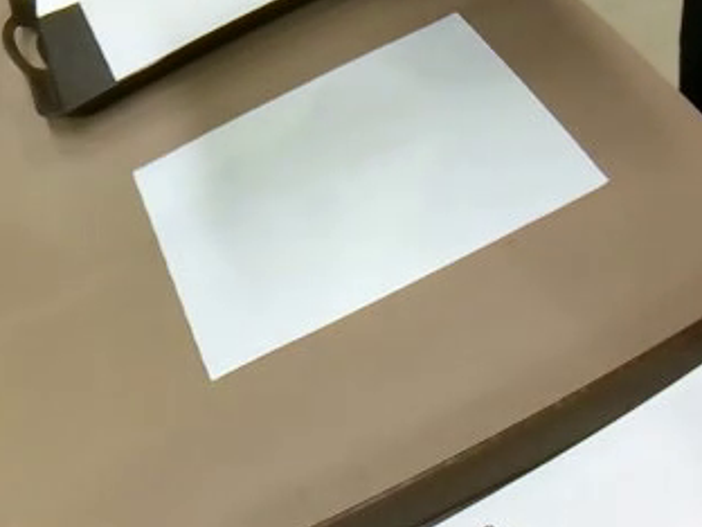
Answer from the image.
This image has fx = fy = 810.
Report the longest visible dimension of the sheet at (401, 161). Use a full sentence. The true length of the sheet at (401, 161), not its pixel size, is 0.291 m.
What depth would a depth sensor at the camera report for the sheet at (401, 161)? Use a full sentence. The estimated depth of the sheet at (401, 161) from the camera is 0.558 m.
